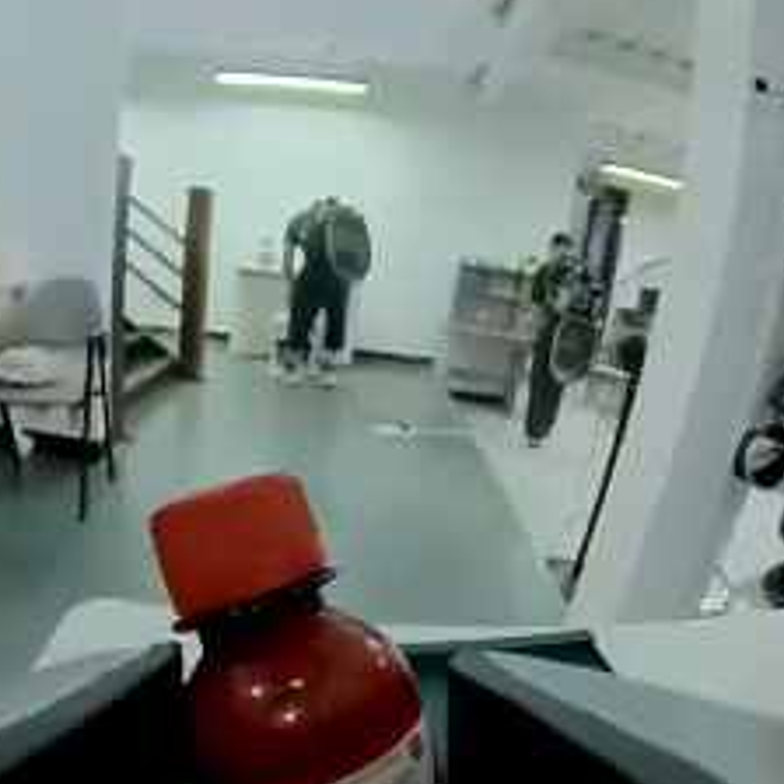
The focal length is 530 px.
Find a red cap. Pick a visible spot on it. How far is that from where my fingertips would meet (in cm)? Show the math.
Where the fingertips would meet: pixel (283, 642), depth ≈ 10.7 cm
Red cap: pixel (239, 544), depth ≈ 8.6 cm
Forward = object depth - fingertip depth = 8.6 - 10.7 = -2.1 cm
Right of the fingertips ≈ -0.6 cm
Down from the fingertips ≈ -2.8 cm
Straight-line distance = √(forward² + right² + down²) = √((-2.1)² + (-0.6)² + (-2.8)²) = 3.6 cm
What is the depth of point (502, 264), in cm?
466.6
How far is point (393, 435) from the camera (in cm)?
311.4
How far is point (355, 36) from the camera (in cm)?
321.8
